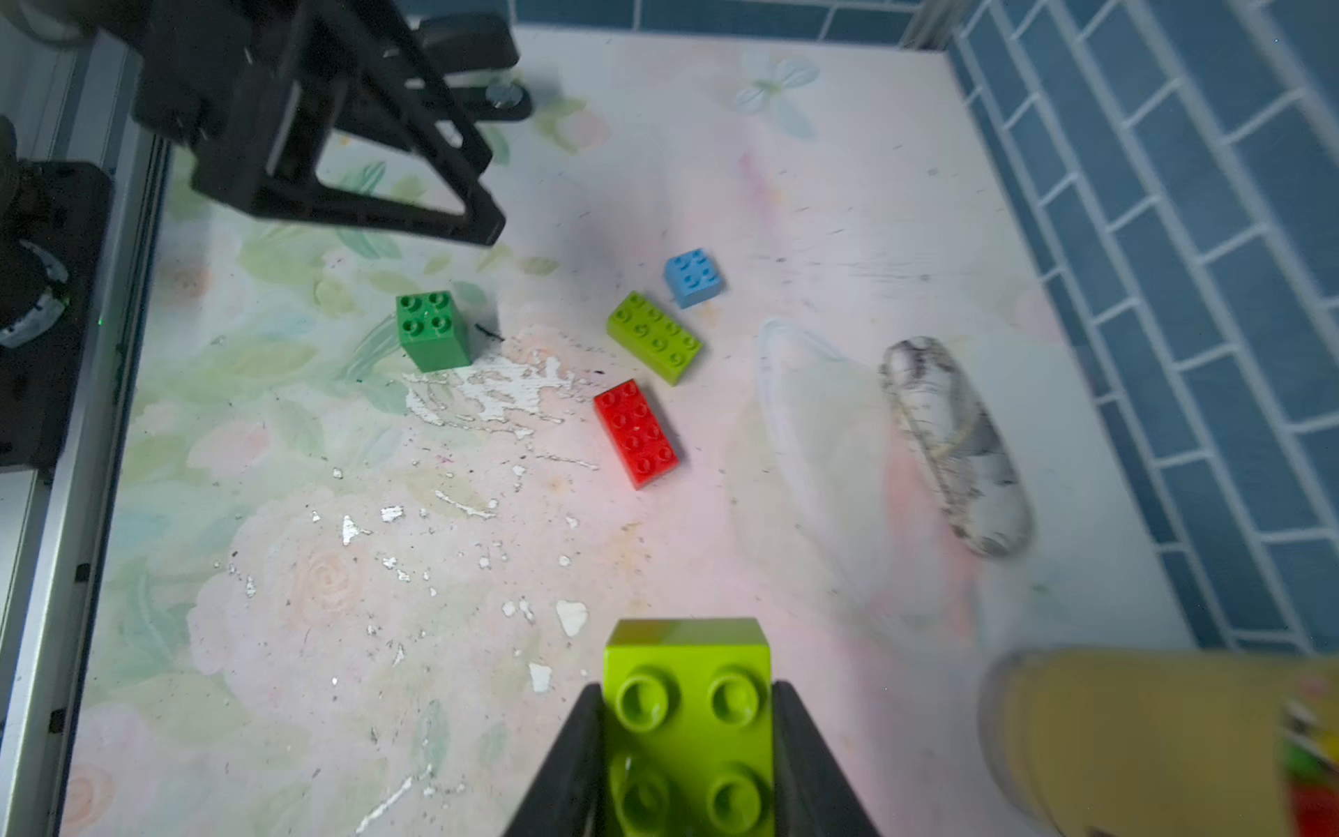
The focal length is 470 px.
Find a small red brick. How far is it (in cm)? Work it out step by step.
Location: (625, 413)
Edges: (612, 388), (658, 476)
Apparent size = √((658 − 612)² + (476 − 388)²) = 99 px
Actual size ≈ 6.3 cm
Distance = focal length × actual size ÷ apparent size = 470 × 6.3 ÷ 99 = 29.9 cm
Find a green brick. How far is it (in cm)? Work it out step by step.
Location: (644, 329)
Edges: (617, 308), (688, 364)
Apparent size = √((688 − 617)² + (364 − 308)²) = 90 px
Actual size ≈ 6.3 cm
Distance = focal length × actual size ÷ apparent size = 470 × 6.3 ÷ 90 = 32.9 cm
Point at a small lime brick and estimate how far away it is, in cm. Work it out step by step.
Location: (685, 669)
Edges: (604, 730), (772, 726)
Apparent size = √((772 − 604)² + (730 − 726)²) = 168 px
Actual size ≈ 2.8 cm
Distance = focal length × actual size ÷ apparent size = 470 × 2.8 ÷ 168 = 7.8 cm
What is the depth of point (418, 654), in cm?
26.8
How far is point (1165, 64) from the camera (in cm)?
37.1
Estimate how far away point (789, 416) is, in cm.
35.6
